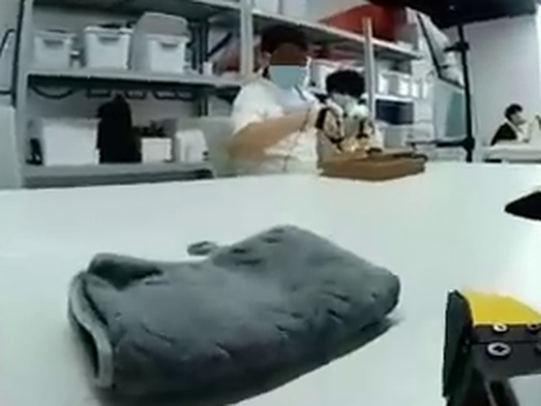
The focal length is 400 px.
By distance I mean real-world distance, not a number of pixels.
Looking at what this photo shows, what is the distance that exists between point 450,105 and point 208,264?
6.732 feet

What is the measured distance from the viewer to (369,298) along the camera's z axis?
1.038ft

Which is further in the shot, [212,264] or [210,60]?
[210,60]

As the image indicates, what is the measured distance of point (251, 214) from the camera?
0.79 metres

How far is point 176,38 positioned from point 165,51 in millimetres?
120

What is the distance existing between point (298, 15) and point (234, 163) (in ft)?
6.86

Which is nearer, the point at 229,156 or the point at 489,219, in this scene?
the point at 489,219

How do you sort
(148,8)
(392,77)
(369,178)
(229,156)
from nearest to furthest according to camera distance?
(369,178), (229,156), (148,8), (392,77)

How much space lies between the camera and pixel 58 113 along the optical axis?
2.44 m

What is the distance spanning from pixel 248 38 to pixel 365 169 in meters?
1.78

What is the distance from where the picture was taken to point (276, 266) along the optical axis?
1.230 ft

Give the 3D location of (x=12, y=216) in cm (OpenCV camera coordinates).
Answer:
(-48.5, 4.5, 64.5)

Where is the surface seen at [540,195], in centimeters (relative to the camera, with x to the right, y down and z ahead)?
(23.3, 0.6, 28.6)

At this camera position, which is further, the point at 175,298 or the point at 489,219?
the point at 489,219

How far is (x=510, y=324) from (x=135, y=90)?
3.09 meters

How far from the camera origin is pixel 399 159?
1413 mm

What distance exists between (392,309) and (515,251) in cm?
28.3

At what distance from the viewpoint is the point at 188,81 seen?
2.42 m

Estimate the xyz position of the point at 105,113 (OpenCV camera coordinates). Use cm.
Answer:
(-110.5, -58.4, 246.1)

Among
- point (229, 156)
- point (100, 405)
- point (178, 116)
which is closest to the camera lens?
point (100, 405)

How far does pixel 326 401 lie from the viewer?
232 mm

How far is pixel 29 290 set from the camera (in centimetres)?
35.2

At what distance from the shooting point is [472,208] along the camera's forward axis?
30.84 inches
